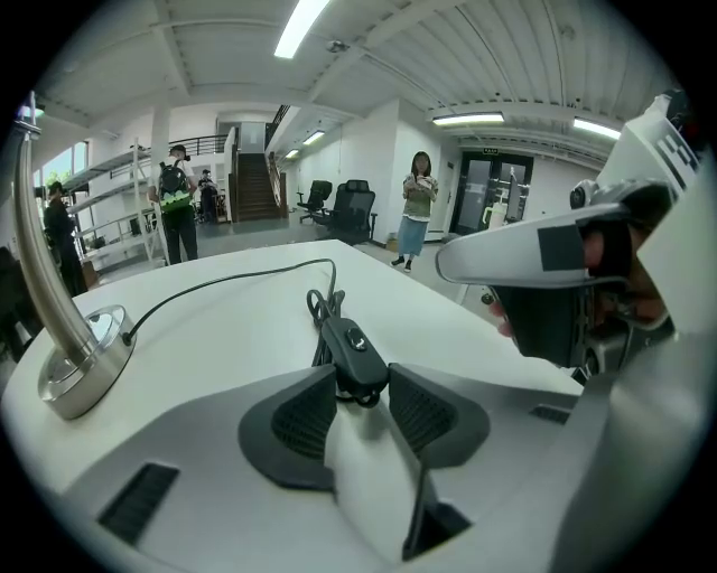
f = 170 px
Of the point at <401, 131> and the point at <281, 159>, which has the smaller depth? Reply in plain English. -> Comparing the point at <401, 131> with the point at <281, 159>, the nearer to the camera is the point at <401, 131>.
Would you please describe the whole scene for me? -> A gripper is reaching over a white table, with a black switch on a cord between its jaws and a metal stand on the left. Behind the table is a large, bright indoor space with several people, black office chairs, white shelving and a staircase.
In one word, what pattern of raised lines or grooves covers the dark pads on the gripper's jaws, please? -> Ridged
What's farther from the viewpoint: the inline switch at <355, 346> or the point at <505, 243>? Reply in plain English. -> Out of the inline switch at <355, 346> and the point at <505, 243>, the one further from the camera is the inline switch at <355, 346>.
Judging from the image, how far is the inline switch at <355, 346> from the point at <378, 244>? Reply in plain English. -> The point at <378, 244> lies at a distance from the inline switch at <355, 346> of about 3.19 m.
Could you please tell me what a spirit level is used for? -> A spirit level is used to check whether a surface is perfectly horizontal or vertical.
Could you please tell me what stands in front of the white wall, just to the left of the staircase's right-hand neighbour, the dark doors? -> A person in a blue skirt is standing there.
